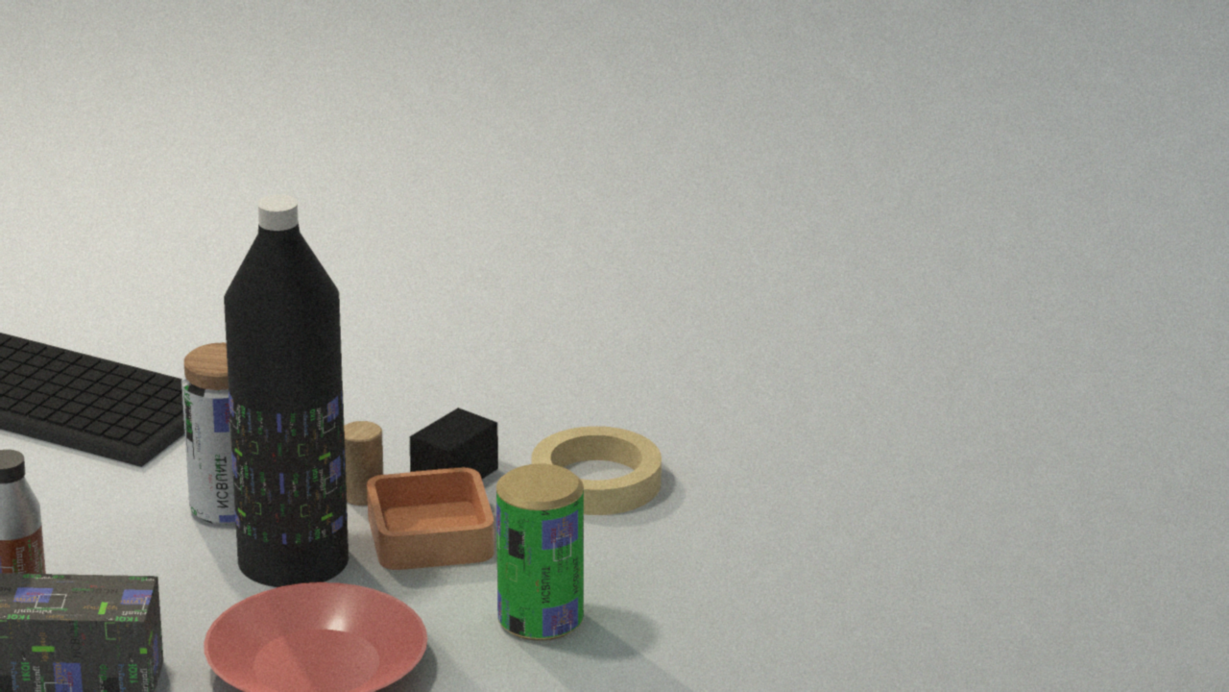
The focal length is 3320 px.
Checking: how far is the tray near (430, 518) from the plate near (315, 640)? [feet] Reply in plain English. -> They're about 0.7ft apart.
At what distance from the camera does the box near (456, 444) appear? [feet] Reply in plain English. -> That's 8.9ft.
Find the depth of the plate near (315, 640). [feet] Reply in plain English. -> 8.3ft from the camera.
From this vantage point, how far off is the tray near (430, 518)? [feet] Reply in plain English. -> The tray near (430, 518) sits about 8.8ft away.
